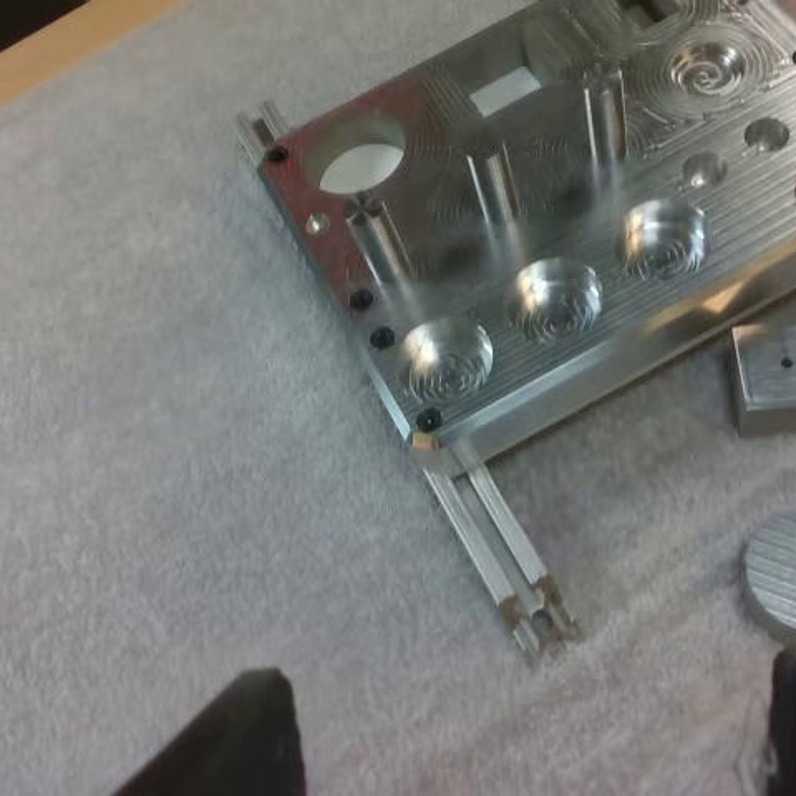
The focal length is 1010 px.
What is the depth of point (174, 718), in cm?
43.0
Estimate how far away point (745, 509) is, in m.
0.426
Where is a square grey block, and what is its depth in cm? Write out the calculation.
Pixel: (783, 365)
Endpoints: (783, 327), (791, 431)
Apparent size = √((791 − 783)² + (431 − 327)²) = 104 px
Physical size ≈ 4.4 cm
Depth = focal length × physical size / apparent size = 1010 × 4.4 / 104 = 42.7 cm
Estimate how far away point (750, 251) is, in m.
0.414
